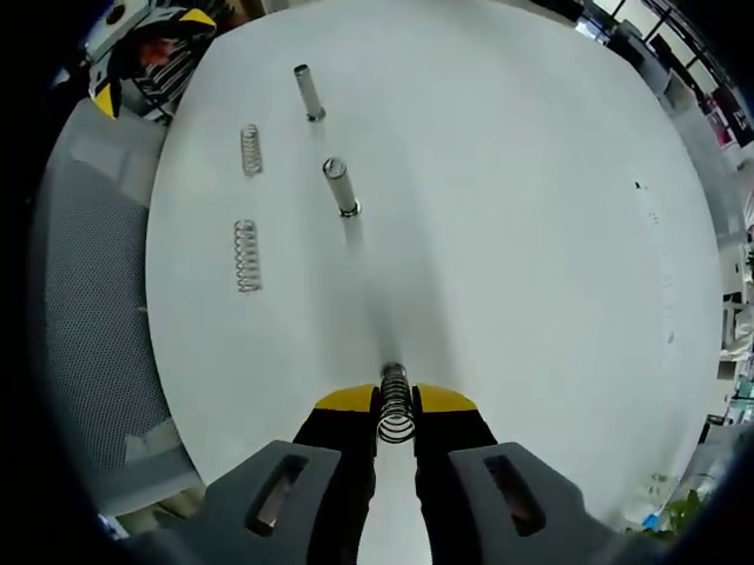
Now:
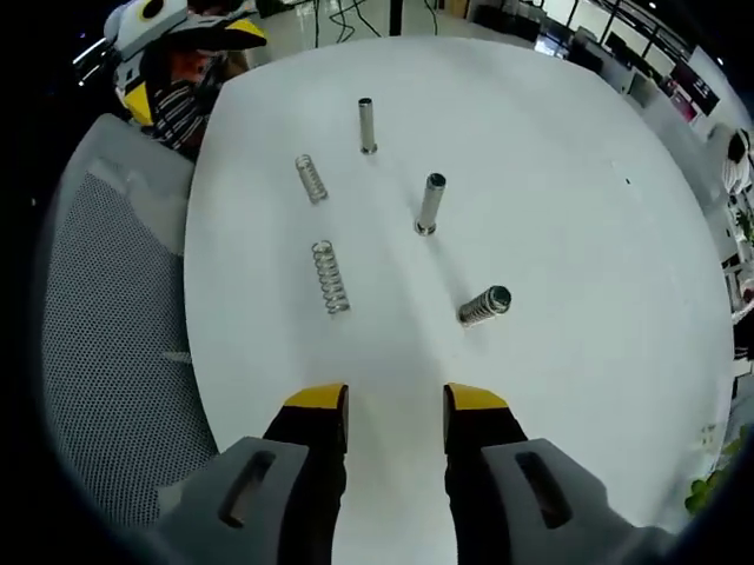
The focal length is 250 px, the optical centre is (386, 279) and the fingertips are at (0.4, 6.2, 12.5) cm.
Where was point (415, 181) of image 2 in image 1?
[359, 156]
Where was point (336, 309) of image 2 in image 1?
[246, 288]
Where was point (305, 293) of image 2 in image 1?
[223, 269]
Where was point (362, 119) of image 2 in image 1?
[301, 86]
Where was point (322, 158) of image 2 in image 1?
[267, 127]
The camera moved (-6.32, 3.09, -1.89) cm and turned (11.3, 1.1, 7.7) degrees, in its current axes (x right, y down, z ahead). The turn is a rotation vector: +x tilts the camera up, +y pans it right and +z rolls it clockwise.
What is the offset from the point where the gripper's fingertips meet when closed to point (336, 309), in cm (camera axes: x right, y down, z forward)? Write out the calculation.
In image 1: (246, 288)
Lens distortion: too large to triangulate
Depth by eye ≈ 17.0 cm
Right of the camera = (x - centre x) × depth / focal length = (336 - 386) × 17.0 / 250 = -3.4 cm
Down from the camera = (y - centre y) × depth / focal length = (309 - 279) × 17.0 / 250 = 2.0 cm
Offset = (right, down, depth) - fingertips = (-3.4, 2.0, 17.0) - (0.4, 6.2, 12.5) = (-3.8, -4.2, 4.5) cm
Is that point where the fingertips would close? no
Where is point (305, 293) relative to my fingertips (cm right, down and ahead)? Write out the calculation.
In image 1: (223, 269)
Lens distortion: too large to triangulate
Depth by eye ≈ 17.4 cm
Right of the camera ≈ -5.8 cm
Down from the camera ≈ 1.1 cm
Offset = (right, down, depth) - fingertips = (-5.8, 1.1, 17.4) - (0.4, 6.2, 12.5) = (-6.2, -5.1, 4.9) cm
Is that point where the fingertips would close? no
